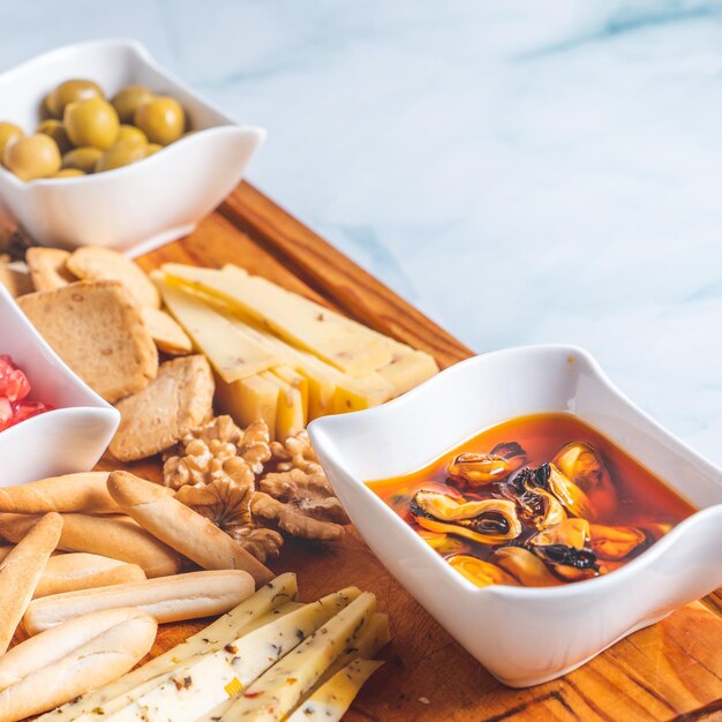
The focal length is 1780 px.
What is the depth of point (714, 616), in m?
0.491
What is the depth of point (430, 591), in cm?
45.4
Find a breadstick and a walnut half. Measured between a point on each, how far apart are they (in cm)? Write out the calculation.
Breadstick: pixel (148, 598), depth: about 48.7 cm
Walnut half: pixel (232, 514), depth: about 52.6 cm
Offset in the image plane: about 2.8 cm
Depth offset = 52.6 - 48.7 = 3.9 cm
Distance = sqrt(offset in the image plane^2 + depth offset^2) = sqrt(2.8^2 + 3.9^2) = 4.8 cm
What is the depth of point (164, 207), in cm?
64.8
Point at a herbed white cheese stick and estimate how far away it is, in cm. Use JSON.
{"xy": [181, 651], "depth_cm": 47.2}
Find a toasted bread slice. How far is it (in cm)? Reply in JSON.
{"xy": [96, 335], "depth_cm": 58.0}
